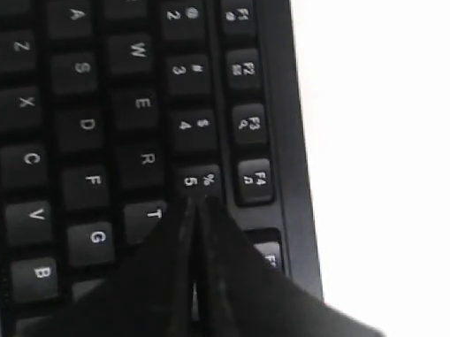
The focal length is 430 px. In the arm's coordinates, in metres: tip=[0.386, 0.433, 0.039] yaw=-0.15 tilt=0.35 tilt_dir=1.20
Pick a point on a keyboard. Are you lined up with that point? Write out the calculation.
Keyboard: at (101, 76)
Going straight down, the gripper lands at: (187, 227)
Gap right in the picture ≈ -0.030 m
Gap up in the picture ≈ 0.050 m
Picture right, in the arm's axes = (cos(yaw), sin(yaw)) = (cos(-0.15), sin(-0.15)) = (0.989, -0.149)
Picture up, in the arm's axes = (-sin(yaw), cos(yaw)) = (0.149, 0.989)
Move = gap right × picture right + gap up × picture up = -0.030 × (0.989, -0.149) + 0.050 × (0.149, 0.989) = (-0.022, 0.054) m
Target = tip + move = (0.386, 0.433) + (-0.022, 0.054) = (0.364, 0.487) m
Length of the move = √((-0.022)² + 0.054²) = 0.058 m
Lined up (within 0.02 m)? 0.058 ≥ 0.02, so no
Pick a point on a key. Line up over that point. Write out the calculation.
Key: at (28, 221)
Going straight down, the gripper lands at: (187, 227)
Gap right in the picture ≈ -0.052 m
Gap up in the picture ≈ 0.001 m
Picture right, in the arm's axes = (cos(yaw), sin(yaw)) = (cos(-0.15), sin(-0.15)) = (0.989, -0.149)
Picture up, in the arm's axes = (-sin(yaw), cos(yaw)) = (0.149, 0.989)
Move = gap right × picture right + gap up × picture up = -0.052 × (0.989, -0.149) + 0.001 × (0.149, 0.989) = (-0.051, 0.009) m
Target = tip + move = (0.386, 0.433) + (-0.051, 0.009) = (0.335, 0.442) m
Length of the move = √((-0.051)² + 0.009²) = 0.052 m
Lined up before moving (within 0.02 m)? 0.052 ≥ 0.02, so no
